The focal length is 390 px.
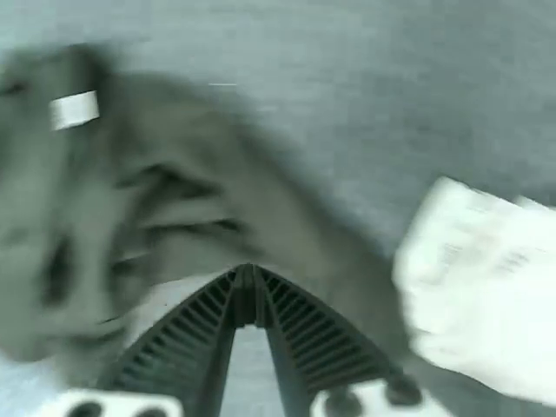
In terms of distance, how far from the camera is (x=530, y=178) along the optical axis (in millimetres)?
227

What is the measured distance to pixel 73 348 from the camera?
0.227 metres

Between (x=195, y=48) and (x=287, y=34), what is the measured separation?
2.22 inches

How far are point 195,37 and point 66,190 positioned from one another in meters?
0.116

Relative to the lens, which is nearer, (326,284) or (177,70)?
(326,284)

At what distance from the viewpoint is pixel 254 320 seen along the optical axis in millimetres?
124

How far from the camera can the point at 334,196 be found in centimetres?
23.5

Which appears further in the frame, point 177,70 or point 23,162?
point 177,70

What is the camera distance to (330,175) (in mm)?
234

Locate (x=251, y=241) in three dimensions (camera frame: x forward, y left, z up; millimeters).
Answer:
(211, 13, -17)

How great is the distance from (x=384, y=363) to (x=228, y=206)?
13.2 centimetres

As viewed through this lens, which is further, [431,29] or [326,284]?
[431,29]

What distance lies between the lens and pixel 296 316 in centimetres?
10.6

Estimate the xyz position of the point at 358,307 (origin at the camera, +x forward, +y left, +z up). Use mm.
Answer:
(210, -44, -53)

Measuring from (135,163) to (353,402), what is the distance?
0.564 ft

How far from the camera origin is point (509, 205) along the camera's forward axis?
20.8 centimetres

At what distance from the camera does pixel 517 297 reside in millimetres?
208

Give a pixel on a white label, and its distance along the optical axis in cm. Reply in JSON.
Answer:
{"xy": [75, 109], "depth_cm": 19.8}
